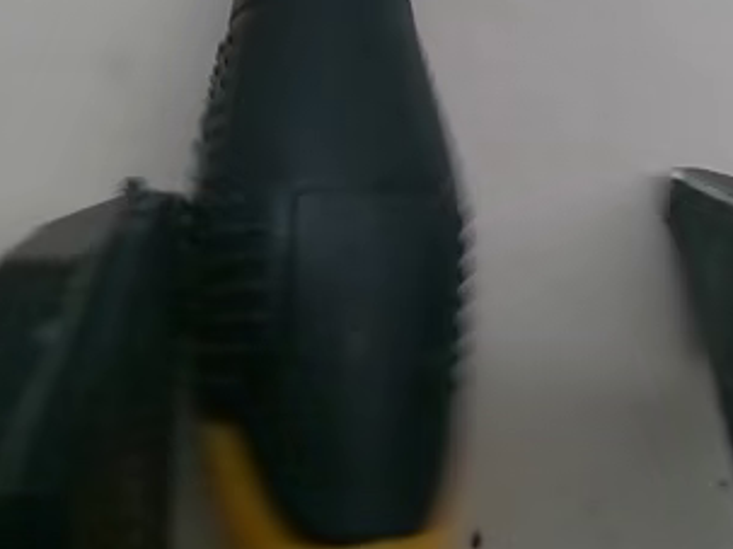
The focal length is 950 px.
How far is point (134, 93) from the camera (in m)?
0.10
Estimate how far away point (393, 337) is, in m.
0.08
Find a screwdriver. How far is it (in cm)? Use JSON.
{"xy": [325, 216], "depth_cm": 8.2}
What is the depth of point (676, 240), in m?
0.10
